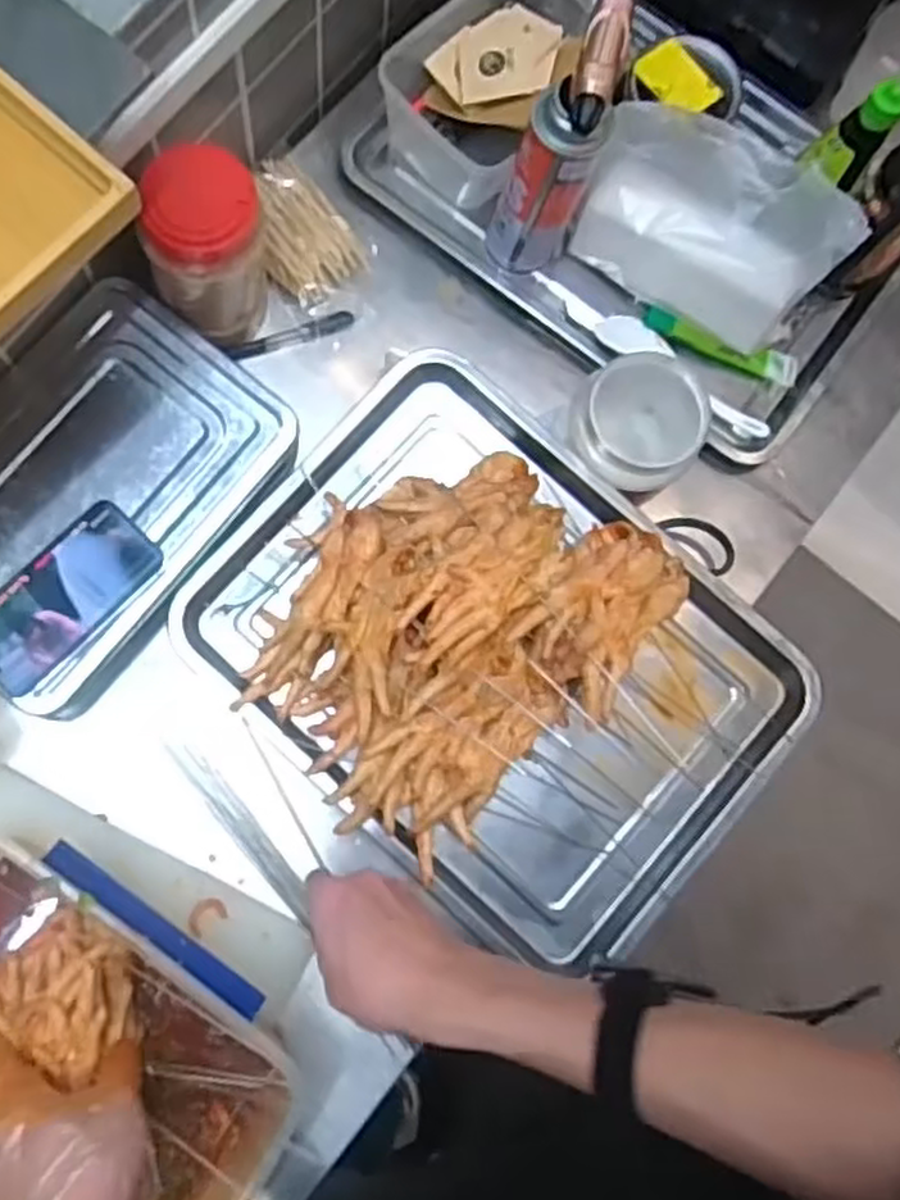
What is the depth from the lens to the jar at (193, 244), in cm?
73.7
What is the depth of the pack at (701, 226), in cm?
76.5
